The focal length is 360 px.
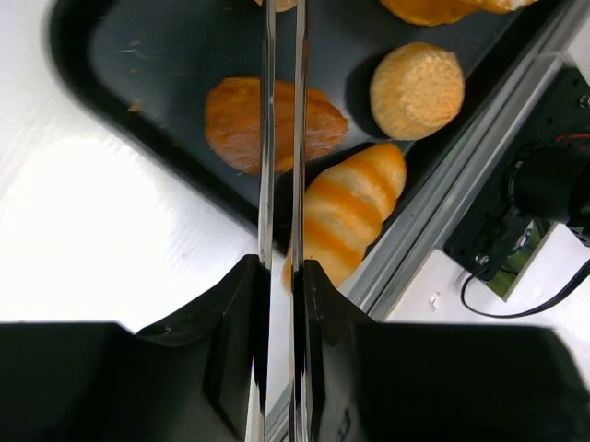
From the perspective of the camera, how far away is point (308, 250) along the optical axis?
0.753 feet

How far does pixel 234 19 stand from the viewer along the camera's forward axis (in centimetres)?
22.2

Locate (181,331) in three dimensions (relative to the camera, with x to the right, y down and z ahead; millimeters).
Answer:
(-23, 22, 73)

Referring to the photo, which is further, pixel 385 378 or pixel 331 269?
pixel 331 269

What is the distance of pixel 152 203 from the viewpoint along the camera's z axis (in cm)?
23.5

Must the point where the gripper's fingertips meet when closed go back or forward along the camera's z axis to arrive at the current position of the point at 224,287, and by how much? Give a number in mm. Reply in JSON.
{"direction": "back", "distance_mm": 42}

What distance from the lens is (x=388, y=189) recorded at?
0.822 ft

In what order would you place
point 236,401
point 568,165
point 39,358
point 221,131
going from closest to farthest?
1. point 39,358
2. point 236,401
3. point 221,131
4. point 568,165

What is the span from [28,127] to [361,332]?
23.6 centimetres

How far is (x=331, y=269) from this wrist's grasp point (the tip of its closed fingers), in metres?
0.087

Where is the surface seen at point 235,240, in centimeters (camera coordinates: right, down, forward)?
(-4.3, 1.2, 26.1)

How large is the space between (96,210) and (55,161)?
0.116 ft

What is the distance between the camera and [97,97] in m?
0.199

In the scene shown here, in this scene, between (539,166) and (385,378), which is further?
(539,166)

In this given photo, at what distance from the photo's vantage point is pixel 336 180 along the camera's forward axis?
0.784 ft

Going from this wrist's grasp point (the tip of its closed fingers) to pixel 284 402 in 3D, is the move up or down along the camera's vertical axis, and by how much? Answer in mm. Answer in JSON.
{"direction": "down", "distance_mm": 140}

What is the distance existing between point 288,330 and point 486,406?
0.273 metres

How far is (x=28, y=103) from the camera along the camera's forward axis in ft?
0.651

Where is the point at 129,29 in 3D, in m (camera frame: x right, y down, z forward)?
(-0.094, -0.112, 0.205)

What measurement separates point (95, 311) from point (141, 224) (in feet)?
0.221

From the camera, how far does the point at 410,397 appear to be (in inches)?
1.18

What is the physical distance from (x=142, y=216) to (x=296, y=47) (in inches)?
5.90

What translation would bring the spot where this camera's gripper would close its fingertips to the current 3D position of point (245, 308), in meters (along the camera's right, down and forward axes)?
(-0.010, 0.011, -0.031)

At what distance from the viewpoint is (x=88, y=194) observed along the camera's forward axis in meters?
0.220

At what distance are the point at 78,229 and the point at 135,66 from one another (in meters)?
0.105

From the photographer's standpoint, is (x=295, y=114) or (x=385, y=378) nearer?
(x=385, y=378)

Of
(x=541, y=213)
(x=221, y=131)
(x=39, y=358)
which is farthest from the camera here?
(x=541, y=213)
